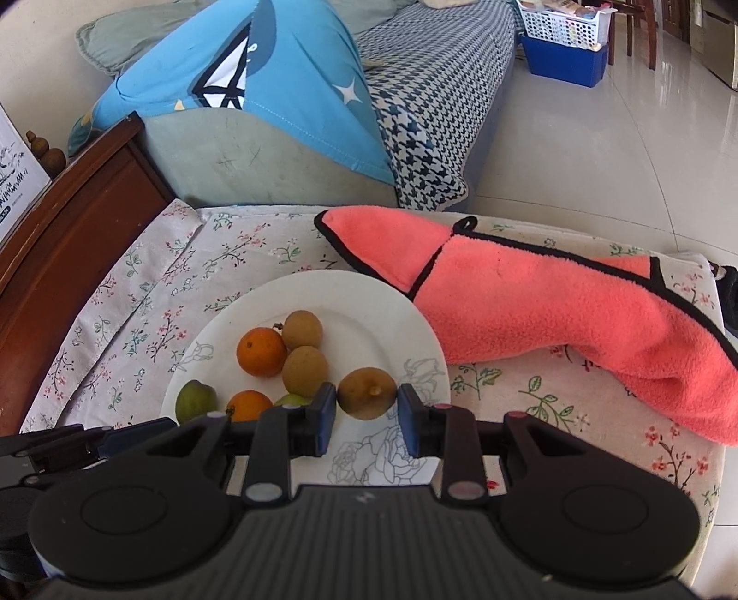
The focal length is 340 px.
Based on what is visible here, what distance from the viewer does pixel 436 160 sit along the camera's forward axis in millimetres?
376

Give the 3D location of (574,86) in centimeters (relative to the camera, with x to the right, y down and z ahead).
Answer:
(91.1, -96.9, 103.1)

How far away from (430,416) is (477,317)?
9.3cm

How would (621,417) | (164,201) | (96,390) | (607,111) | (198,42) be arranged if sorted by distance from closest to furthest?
1. (621,417)
2. (198,42)
3. (96,390)
4. (164,201)
5. (607,111)

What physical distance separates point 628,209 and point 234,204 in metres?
0.83

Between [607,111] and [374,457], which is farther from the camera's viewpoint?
[607,111]

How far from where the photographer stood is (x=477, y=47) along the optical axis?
60.9cm

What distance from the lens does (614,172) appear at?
692mm

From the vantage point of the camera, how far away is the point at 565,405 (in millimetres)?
161

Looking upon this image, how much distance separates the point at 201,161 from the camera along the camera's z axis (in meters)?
0.35

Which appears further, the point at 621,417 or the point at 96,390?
the point at 96,390

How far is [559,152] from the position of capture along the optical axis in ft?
2.62

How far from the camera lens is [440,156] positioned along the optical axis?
1.246 ft

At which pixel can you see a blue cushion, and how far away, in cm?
[240,74], 23.3 cm

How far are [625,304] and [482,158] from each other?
2.138 ft

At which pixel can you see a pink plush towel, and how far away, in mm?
(531,305), 161 mm

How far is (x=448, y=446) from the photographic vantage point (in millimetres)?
76

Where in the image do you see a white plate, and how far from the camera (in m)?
[369,300], 0.222 m

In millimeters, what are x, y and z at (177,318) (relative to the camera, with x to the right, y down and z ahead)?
(-183, 7, 302)

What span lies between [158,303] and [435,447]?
13.65 inches
